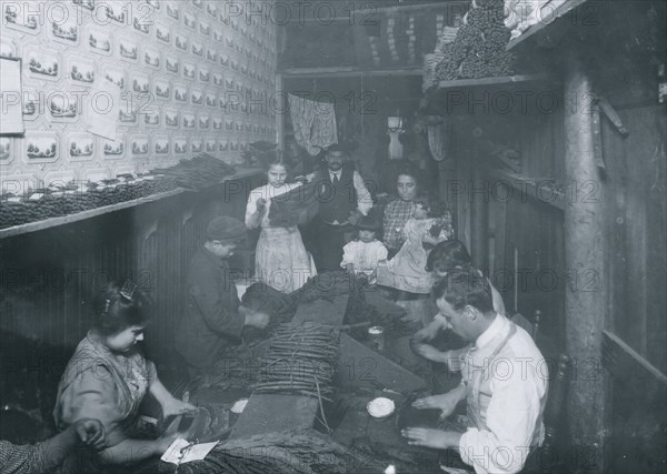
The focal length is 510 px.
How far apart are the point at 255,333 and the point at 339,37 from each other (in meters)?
8.15

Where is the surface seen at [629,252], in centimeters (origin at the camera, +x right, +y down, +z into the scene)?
(203, 11, 346)

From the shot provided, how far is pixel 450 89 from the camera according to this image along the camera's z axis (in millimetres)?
5637

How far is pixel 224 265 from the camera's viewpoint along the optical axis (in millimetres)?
5238

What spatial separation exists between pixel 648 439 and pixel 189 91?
6.18 m

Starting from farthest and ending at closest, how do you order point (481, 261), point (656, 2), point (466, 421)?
point (481, 261) > point (466, 421) > point (656, 2)

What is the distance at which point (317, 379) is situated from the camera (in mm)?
3779

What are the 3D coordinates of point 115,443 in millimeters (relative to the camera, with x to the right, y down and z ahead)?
(-1440, 1363, 3330)

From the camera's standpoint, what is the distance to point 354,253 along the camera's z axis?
7.77 meters

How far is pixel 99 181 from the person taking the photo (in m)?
4.37

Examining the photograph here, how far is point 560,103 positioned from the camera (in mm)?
4734

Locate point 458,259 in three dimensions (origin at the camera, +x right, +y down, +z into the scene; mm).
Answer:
(1207, 215, 4875)

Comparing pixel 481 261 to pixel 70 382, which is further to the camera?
pixel 481 261

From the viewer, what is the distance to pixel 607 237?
374 centimetres

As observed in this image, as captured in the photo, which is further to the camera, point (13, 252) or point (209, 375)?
point (209, 375)

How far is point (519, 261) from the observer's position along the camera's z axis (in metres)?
6.07

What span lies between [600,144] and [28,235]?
13.1 ft

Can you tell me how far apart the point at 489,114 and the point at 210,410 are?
4.84 m

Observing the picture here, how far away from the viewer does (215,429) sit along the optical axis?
12.3ft

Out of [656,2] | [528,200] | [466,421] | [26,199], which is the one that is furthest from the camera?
[528,200]

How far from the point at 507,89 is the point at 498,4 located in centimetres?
84

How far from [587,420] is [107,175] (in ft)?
14.9
